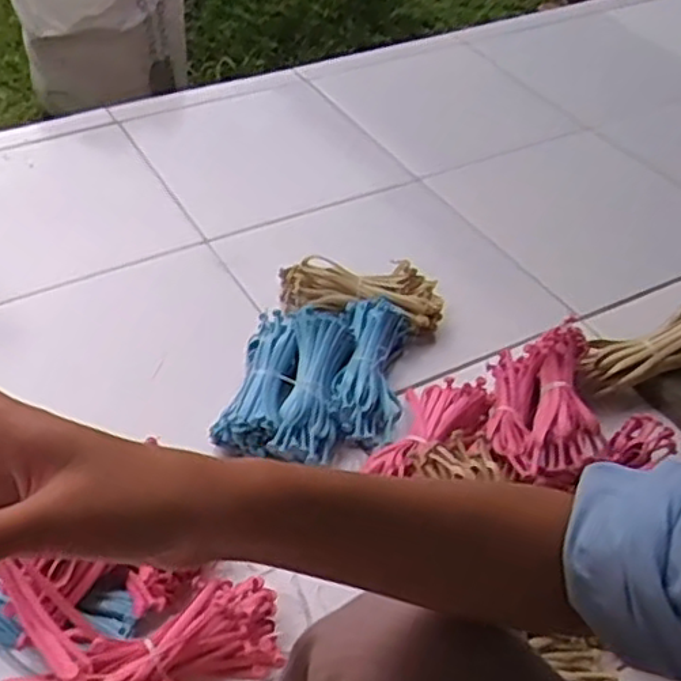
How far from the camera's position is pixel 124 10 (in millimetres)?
1496

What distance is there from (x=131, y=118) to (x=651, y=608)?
4.212ft

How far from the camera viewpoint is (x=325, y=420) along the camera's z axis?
0.919 meters

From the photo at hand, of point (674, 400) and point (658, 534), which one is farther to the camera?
point (674, 400)

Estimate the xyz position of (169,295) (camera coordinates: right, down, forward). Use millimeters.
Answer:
(-262, -69, 1222)

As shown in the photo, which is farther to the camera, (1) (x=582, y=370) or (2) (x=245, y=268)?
(2) (x=245, y=268)

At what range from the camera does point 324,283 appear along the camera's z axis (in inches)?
42.16

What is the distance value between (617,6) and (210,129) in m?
0.944

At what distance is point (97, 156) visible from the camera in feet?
4.354

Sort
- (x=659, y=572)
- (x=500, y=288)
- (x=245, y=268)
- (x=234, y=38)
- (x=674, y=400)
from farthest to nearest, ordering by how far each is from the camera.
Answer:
(x=234, y=38), (x=500, y=288), (x=245, y=268), (x=674, y=400), (x=659, y=572)

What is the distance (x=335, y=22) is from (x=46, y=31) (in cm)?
82.5

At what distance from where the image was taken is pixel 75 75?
5.273ft

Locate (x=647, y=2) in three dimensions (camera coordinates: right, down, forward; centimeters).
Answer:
(66.5, -73.4, 181.1)

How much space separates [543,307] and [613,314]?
0.398 metres

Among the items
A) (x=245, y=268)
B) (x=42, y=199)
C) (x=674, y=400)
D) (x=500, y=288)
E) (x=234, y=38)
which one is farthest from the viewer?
(x=234, y=38)

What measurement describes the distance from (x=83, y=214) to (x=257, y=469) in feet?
3.677

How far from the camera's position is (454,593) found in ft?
1.151

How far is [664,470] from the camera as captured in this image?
0.365 m

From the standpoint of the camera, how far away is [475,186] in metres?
1.313

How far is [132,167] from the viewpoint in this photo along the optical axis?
4.370 ft

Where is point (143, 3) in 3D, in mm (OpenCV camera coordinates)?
(-379, -648, 1540)

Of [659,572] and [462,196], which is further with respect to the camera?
[462,196]

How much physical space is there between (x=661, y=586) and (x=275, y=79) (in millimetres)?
1341
